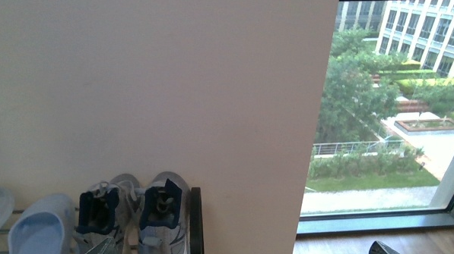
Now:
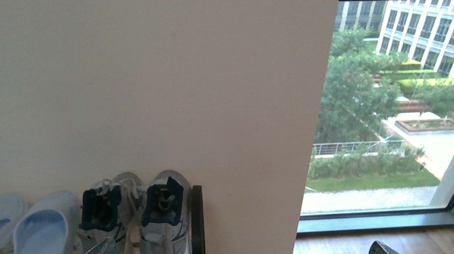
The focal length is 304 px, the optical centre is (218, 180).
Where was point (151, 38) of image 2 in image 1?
[149, 38]
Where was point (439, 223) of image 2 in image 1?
[439, 224]
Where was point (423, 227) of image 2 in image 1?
[423, 228]
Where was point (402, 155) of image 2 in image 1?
[402, 155]
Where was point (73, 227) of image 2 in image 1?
[69, 230]
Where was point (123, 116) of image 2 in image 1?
[120, 117]
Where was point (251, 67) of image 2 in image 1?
[250, 67]
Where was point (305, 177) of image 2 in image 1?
[305, 178]
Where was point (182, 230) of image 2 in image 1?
[181, 233]
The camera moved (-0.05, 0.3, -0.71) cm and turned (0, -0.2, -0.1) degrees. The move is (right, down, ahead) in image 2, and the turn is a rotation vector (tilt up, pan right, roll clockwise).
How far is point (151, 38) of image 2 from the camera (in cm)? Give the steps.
Same point in image 1: (149, 38)
Lens distortion: small
Without the rotation = (149, 38) rotated by (0, 0.2, 0.1) degrees = (150, 38)
Shift in x = 150 − 151 = -1 px, too small to triangulate
Depth by eye ≈ 50.1 cm
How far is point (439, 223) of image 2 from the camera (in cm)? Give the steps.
Same point in image 1: (439, 224)
Lens distortion: small
Without the rotation = (439, 224) rotated by (0, 0.2, 0.1) degrees = (441, 224)
Shift in x = 441 − 439 = 2 px, too small to triangulate
Depth by eye ≈ 128.8 cm
